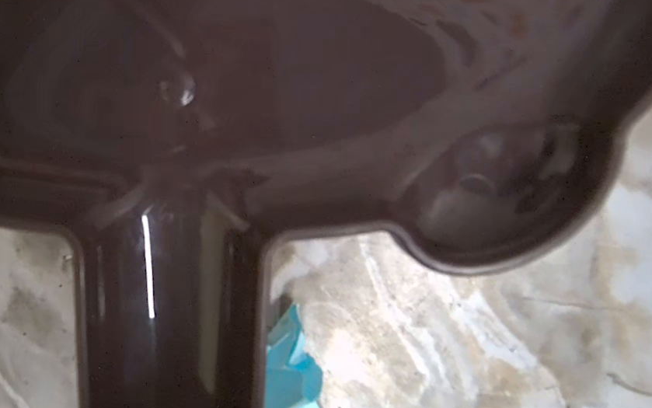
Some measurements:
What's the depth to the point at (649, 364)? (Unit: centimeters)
14.7 cm
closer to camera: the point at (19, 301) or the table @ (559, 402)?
the point at (19, 301)
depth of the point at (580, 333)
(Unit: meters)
0.143 m
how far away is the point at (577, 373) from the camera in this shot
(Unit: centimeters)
14.6 cm
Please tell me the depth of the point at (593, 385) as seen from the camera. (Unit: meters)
0.147 m
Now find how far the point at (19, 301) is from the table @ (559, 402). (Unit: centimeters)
13.7 cm
